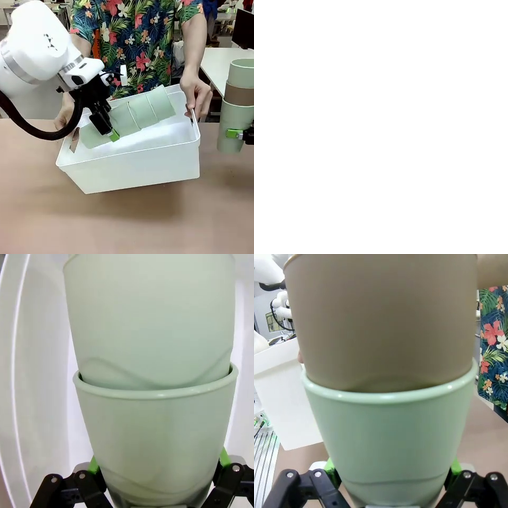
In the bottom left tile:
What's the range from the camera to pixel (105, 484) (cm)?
Around 10.2 centimetres.
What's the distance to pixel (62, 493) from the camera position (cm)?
8.5 centimetres from the camera.
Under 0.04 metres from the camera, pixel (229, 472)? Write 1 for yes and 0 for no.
0
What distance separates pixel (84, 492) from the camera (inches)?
Maybe 3.2 inches.
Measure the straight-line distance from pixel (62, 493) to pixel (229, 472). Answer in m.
That's roughly 0.088 metres.
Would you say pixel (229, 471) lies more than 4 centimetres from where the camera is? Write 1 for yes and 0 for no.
1
